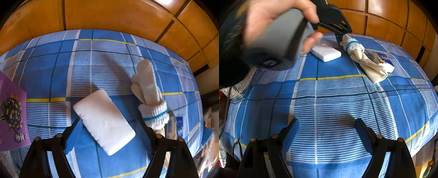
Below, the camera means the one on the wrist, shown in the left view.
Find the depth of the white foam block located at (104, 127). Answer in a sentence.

The camera is separated from the white foam block located at (104, 127) by 11.6 centimetres.

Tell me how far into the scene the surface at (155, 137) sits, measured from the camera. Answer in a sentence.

The surface at (155, 137) lies at roughly 6.8 centimetres from the camera.

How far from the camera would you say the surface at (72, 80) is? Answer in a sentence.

Measured from the camera, the surface at (72, 80) is 14.1 centimetres away.

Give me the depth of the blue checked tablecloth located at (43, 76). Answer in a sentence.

From the lens, the blue checked tablecloth located at (43, 76) is about 12.9 centimetres away.

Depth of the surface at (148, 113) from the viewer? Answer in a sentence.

The depth at the surface at (148, 113) is 12.3 centimetres.

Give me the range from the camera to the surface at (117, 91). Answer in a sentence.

The surface at (117, 91) appears at a camera distance of 15.5 centimetres.

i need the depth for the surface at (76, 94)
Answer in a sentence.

By my estimate, the surface at (76, 94) is 13.6 centimetres from the camera.

